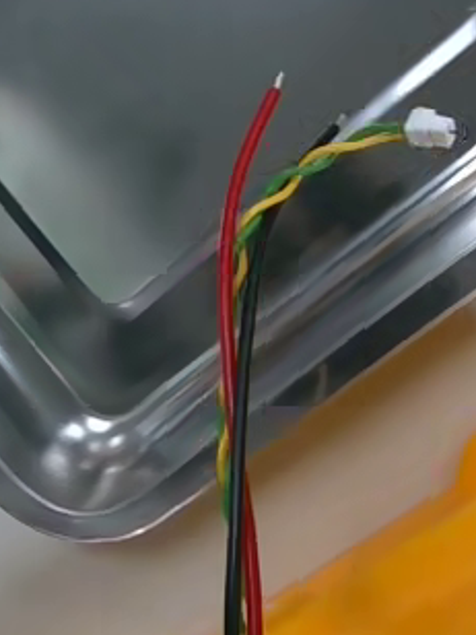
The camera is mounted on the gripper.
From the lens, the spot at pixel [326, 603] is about nineteen centimetres away.
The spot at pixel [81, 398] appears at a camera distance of twenty-six centimetres.
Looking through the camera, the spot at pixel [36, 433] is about twenty-six centimetres away.
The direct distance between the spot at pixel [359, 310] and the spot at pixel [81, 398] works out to ten centimetres.
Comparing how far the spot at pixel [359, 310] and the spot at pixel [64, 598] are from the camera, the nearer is the spot at pixel [359, 310].
